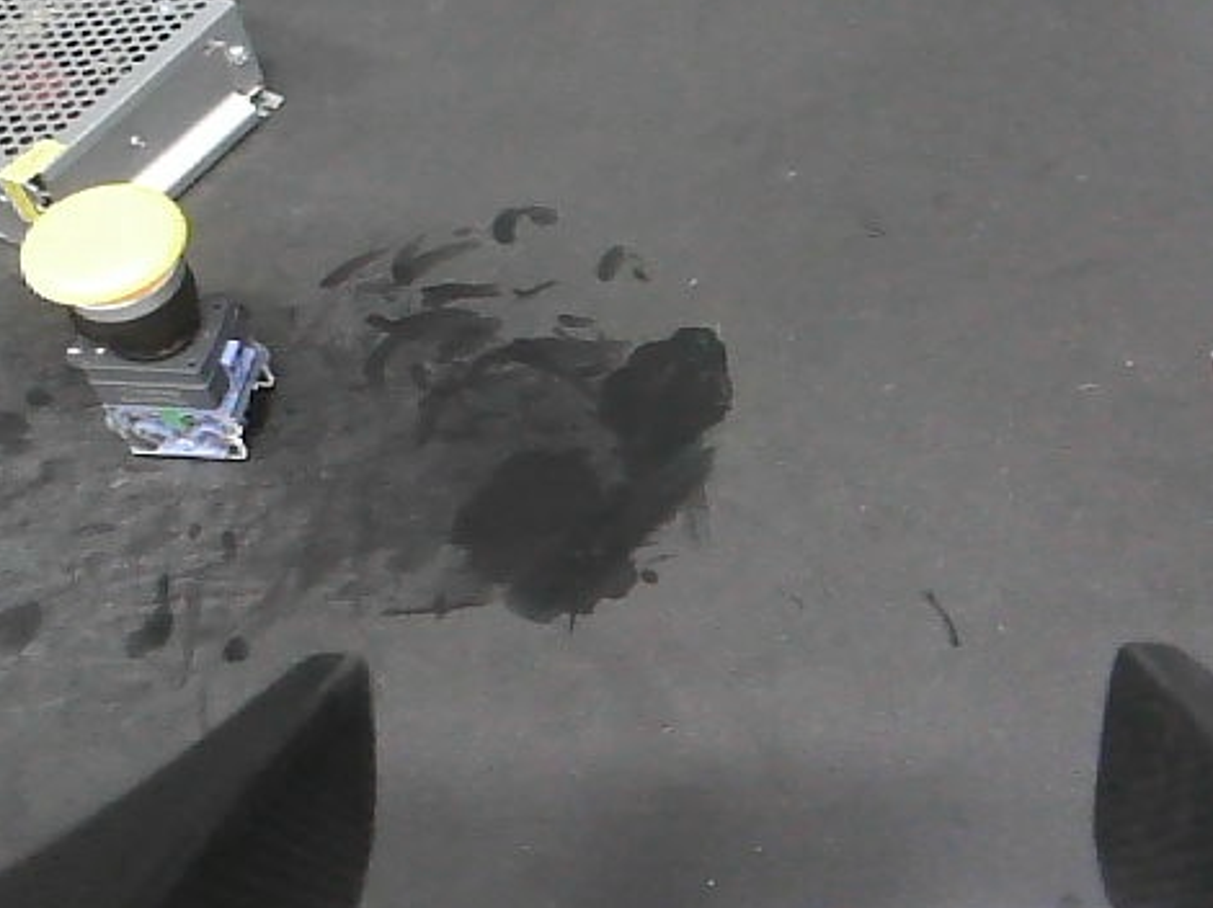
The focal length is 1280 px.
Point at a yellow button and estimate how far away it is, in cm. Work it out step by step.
Pixel: (107, 243)
Edges: (24, 245), (184, 245)
Span in pixels = 184 - 24 = 160 px
Physical span ≈ 3.8 cm
Distance = focal length × physical span / span in pixels = 1280 × 3.8 / 160 = 30.4 cm
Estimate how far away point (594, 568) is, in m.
0.344
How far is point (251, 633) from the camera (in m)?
0.334
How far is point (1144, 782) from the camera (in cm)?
10.9
